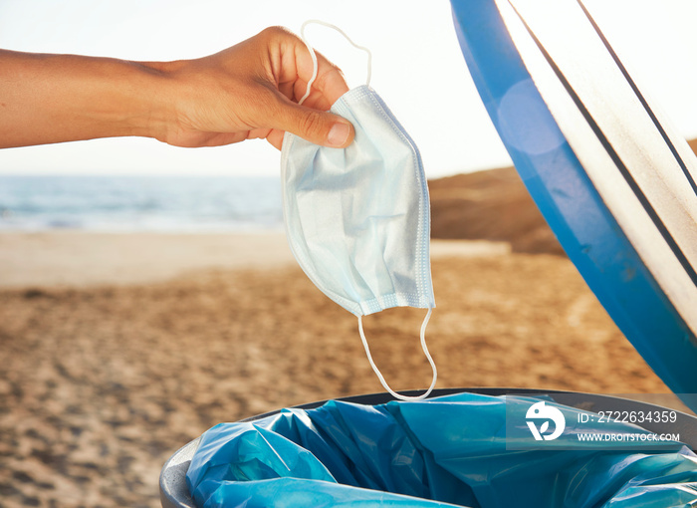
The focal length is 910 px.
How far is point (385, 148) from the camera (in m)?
0.62
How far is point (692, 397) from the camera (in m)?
0.58
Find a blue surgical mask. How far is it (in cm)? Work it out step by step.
Pixel: (361, 215)
Edges: (305, 24), (400, 397)
Size in the image = √((400 - 305)² + (397 - 24)²) = 385 px
Physical size ≈ 27.0 cm
Distance = focal length · physical size / size in the image = 910 · 27.0 / 385 = 63.8 cm
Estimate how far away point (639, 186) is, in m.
0.57
